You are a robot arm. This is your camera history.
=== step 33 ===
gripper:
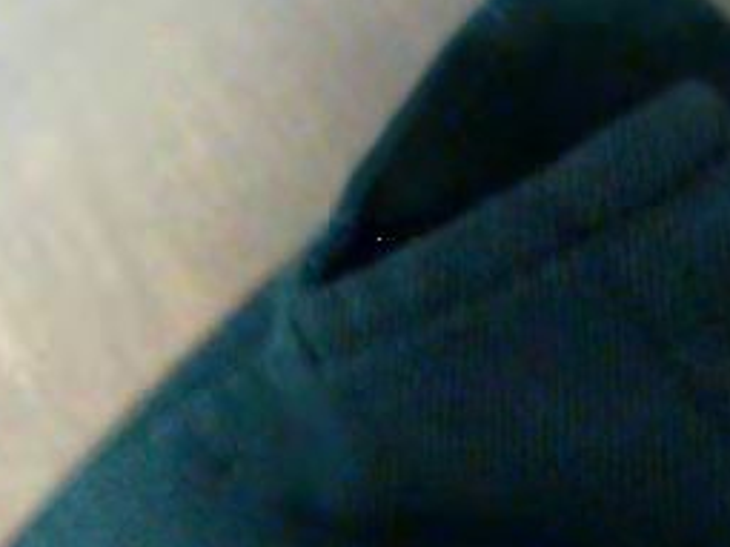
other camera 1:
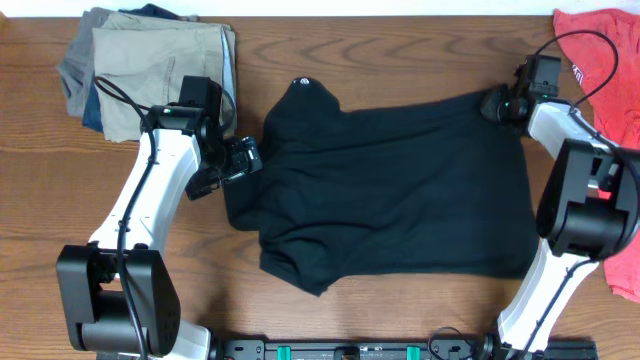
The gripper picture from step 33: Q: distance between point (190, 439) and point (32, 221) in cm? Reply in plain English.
Best guess: 3.7 centimeters.
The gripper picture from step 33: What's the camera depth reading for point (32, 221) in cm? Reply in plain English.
13.0 centimeters or so.
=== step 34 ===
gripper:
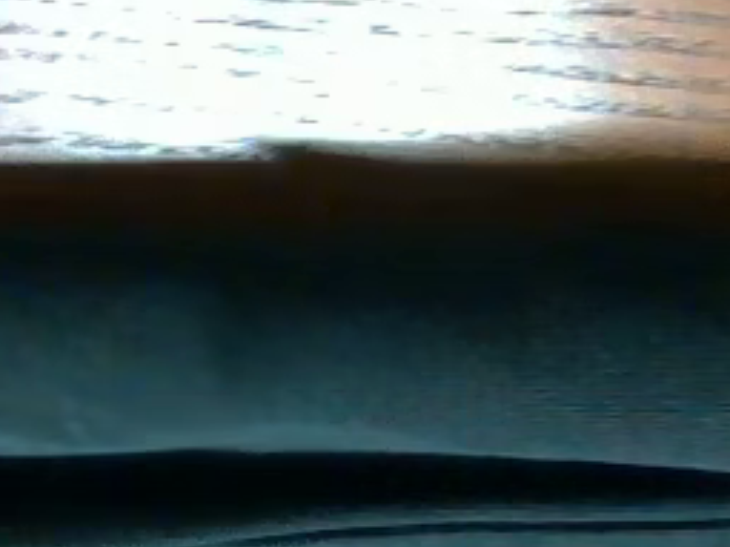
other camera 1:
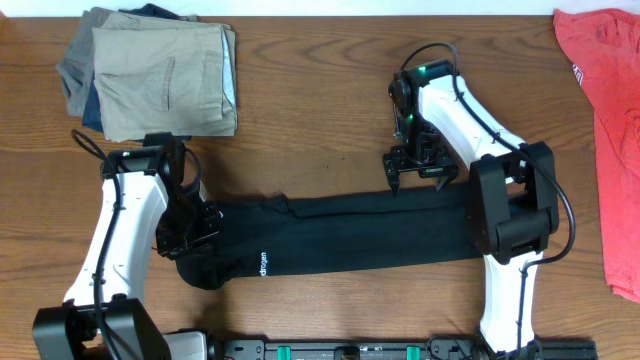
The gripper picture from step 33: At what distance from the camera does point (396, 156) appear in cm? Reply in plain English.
It's roughly 10.7 centimeters from the lens.
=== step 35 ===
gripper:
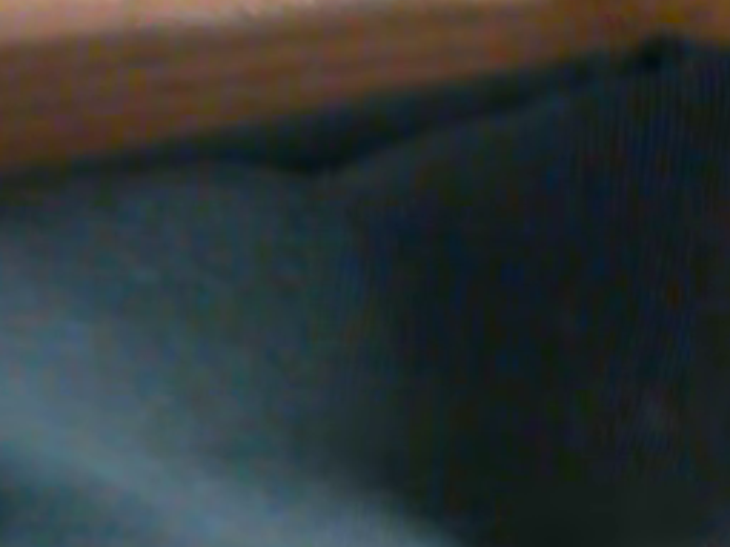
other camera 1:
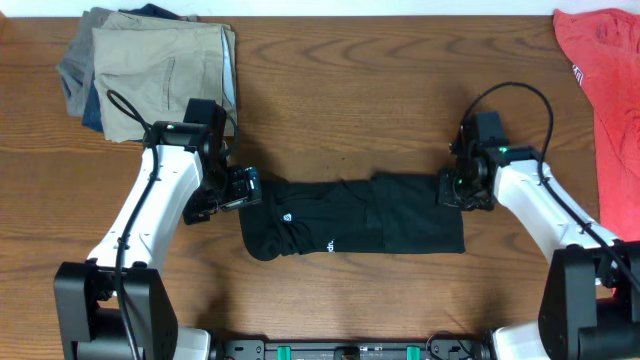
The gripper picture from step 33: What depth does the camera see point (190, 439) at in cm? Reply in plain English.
Its depth is about 11.5 centimeters.
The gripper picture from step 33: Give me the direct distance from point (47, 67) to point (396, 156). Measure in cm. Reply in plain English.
Around 5.2 centimeters, point to point.
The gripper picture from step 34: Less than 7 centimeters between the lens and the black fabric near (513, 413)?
No.
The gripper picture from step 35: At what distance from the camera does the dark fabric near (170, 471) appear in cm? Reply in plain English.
Looks like 12.9 centimeters.
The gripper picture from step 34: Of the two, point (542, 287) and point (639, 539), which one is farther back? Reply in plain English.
Point (639, 539) is farther.
